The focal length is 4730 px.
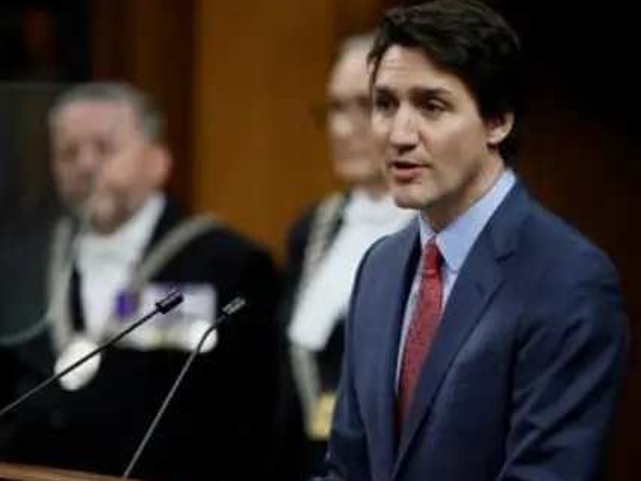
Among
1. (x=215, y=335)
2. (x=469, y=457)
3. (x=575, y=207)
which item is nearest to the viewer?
(x=469, y=457)

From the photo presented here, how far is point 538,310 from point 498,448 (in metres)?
0.19

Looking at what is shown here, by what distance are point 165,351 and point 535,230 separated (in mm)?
3486

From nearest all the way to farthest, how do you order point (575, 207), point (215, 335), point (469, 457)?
point (469, 457), point (215, 335), point (575, 207)

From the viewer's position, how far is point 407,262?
22.1ft

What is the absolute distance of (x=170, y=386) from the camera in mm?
9953

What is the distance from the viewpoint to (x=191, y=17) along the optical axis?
12749 mm

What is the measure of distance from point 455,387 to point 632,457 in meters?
5.46

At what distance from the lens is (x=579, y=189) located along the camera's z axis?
38.5 feet

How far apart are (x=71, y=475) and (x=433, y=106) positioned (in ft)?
2.57

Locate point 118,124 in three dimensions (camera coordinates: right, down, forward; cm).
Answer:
(-45, -26, 1050)

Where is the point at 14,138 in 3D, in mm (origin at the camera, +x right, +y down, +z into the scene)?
(-669, -223, 10327)

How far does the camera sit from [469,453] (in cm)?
636

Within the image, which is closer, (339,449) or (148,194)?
(339,449)

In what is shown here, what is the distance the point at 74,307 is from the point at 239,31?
208cm

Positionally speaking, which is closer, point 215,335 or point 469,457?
point 469,457

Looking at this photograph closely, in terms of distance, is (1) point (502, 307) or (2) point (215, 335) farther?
(2) point (215, 335)

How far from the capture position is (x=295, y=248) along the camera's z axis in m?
9.96

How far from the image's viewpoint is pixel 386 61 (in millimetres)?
6625

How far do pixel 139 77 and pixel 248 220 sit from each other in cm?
76

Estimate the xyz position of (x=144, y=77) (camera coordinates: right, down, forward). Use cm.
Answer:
(-48, -44, 1291)

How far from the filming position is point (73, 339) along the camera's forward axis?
10.2 m

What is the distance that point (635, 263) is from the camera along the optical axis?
11.7m
